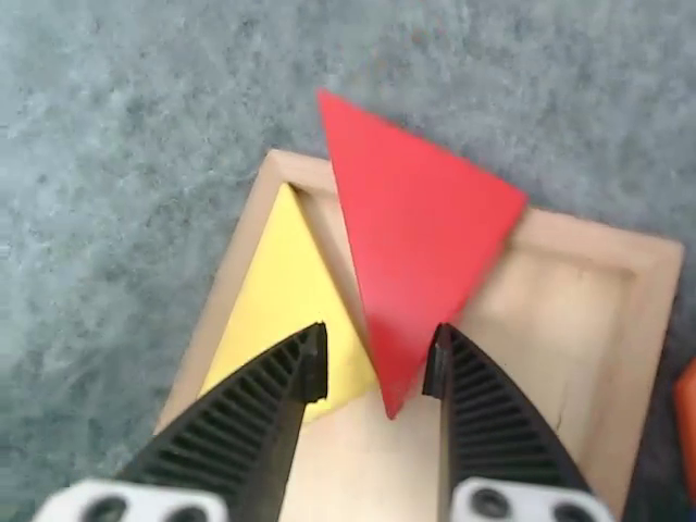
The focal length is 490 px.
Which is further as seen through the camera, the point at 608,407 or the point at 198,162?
the point at 198,162

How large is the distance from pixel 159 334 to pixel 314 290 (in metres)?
0.057

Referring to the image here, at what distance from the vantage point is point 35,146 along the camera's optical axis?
19.7 centimetres

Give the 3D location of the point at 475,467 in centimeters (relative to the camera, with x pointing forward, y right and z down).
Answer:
(8.2, 2.2, 3.5)

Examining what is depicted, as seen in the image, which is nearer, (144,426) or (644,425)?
(644,425)

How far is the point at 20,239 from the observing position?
0.186 meters

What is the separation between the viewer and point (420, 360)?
136 millimetres

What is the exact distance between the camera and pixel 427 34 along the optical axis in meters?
0.165

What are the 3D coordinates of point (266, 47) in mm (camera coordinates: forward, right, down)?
(182, -28, -76)

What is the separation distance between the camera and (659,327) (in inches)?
4.72

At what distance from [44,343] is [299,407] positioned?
0.114 metres

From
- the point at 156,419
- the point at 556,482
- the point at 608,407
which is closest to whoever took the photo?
the point at 556,482

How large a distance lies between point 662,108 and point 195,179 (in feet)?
0.482

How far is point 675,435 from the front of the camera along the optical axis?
120 millimetres

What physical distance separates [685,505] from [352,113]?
5.46 inches

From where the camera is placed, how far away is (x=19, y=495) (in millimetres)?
165

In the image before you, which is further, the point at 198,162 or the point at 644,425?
the point at 198,162

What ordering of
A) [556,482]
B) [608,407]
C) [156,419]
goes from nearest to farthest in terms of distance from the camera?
[556,482], [608,407], [156,419]

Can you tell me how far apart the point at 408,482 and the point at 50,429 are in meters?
0.121

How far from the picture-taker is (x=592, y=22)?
15.0cm

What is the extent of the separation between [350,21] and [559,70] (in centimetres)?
7.3

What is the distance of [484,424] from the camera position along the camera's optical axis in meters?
0.092

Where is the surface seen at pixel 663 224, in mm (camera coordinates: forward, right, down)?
(131, 85, -8)
